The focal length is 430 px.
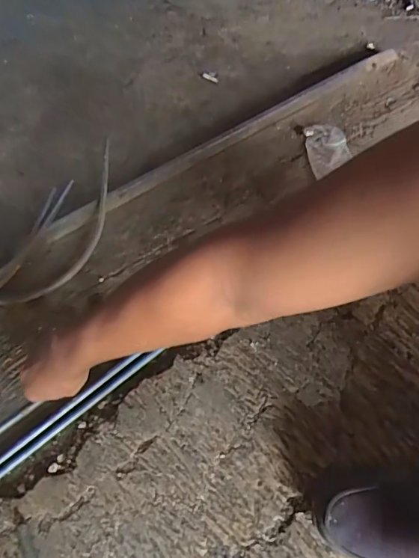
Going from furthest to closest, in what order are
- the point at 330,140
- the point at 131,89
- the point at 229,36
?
the point at 229,36, the point at 131,89, the point at 330,140

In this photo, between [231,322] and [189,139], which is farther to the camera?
[189,139]

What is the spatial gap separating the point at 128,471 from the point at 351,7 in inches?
56.43

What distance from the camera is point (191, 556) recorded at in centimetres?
48.5

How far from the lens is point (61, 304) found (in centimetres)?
68.0

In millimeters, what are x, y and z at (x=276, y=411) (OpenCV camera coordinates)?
(89, 177, 571)

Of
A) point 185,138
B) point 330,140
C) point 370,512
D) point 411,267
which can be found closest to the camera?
point 411,267

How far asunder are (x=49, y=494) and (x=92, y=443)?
73 mm

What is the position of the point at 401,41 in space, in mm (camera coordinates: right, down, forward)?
(494, -611, 1101)

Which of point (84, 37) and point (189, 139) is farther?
point (84, 37)

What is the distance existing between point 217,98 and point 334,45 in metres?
0.371

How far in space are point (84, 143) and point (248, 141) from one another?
1.202 feet

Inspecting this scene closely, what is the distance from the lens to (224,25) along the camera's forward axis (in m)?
1.296

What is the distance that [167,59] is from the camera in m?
1.165

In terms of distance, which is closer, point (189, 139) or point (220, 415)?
point (220, 415)

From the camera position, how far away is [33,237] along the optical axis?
748mm

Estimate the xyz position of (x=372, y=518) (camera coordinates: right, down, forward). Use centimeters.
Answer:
(17.2, 25.3, 45.1)

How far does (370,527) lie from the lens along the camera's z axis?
0.447 m

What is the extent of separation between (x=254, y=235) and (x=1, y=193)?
773 millimetres

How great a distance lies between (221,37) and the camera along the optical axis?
1262 millimetres

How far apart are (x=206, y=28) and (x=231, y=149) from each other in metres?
0.630

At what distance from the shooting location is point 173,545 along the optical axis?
49.1cm

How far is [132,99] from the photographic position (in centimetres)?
106.7
